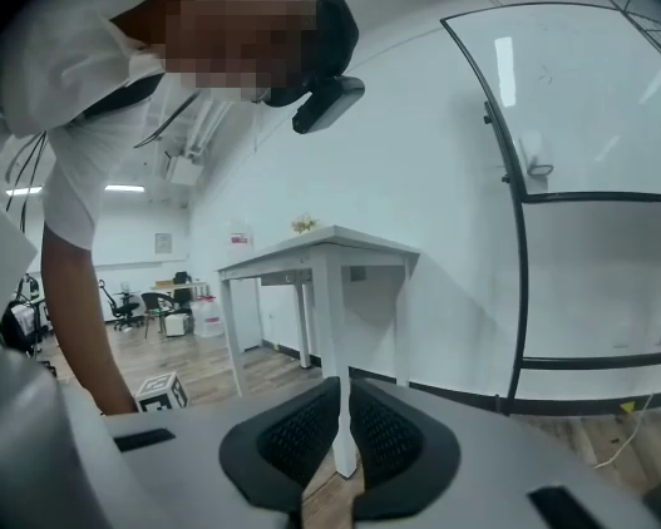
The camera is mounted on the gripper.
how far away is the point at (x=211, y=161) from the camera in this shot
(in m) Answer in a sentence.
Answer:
The point at (x=211, y=161) sits about 3.32 m away.
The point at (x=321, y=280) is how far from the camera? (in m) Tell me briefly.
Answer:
0.41 m from the camera.
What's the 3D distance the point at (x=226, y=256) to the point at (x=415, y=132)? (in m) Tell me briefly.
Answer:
Just about 1.85 m.
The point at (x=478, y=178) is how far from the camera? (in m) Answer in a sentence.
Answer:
The depth is 0.61 m.
